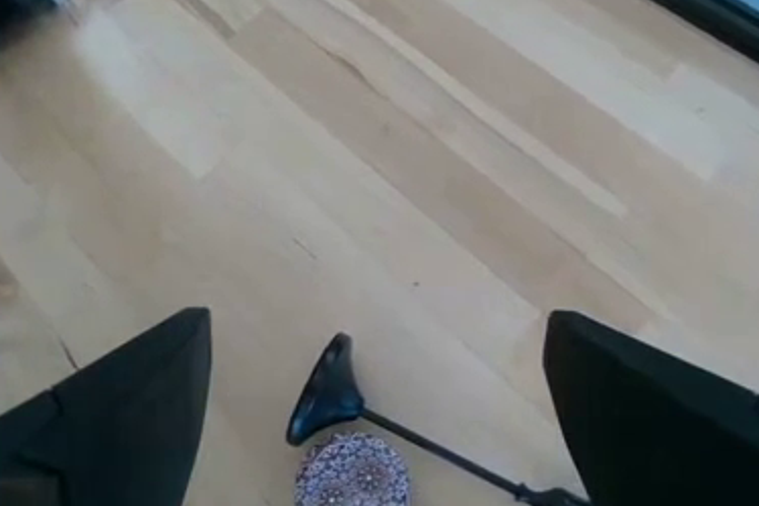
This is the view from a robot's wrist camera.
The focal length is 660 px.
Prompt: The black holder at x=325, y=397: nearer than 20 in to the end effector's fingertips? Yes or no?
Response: Yes.

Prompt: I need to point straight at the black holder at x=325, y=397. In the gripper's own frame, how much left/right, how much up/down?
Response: Left 0.4 in; down 6.2 in.

